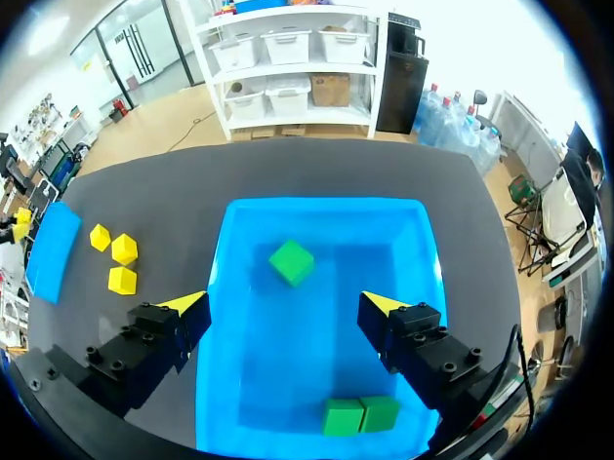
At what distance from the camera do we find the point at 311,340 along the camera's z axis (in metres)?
0.171

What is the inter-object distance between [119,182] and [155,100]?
11.568 feet

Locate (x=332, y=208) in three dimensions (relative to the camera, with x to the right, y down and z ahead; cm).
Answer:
(2.0, -1.7, 16.2)

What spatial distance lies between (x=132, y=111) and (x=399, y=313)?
4448mm

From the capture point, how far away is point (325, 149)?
11.61 inches

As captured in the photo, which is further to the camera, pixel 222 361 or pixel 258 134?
pixel 258 134

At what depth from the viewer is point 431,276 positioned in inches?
5.30

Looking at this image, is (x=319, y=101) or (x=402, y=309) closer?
(x=402, y=309)

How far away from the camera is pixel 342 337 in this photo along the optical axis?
171mm

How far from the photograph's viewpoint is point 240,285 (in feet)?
0.575

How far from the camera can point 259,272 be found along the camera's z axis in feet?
0.668

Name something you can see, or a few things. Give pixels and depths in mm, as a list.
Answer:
- single green cube (292, 262): 182 mm

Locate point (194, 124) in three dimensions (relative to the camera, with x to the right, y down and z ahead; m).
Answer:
(-1.082, -1.037, 1.606)

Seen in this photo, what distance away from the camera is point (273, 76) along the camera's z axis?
118.6 centimetres

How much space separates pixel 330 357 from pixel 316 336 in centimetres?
2.4

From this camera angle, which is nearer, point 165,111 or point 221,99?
point 221,99

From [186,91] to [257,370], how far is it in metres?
3.431

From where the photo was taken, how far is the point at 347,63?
920 millimetres
